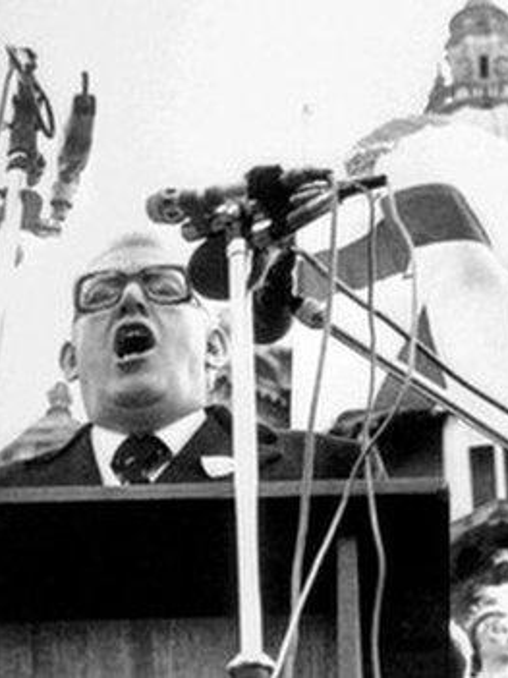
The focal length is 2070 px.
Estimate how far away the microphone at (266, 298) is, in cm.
422.3
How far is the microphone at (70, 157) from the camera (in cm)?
474.2
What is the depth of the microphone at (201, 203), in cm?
414.8
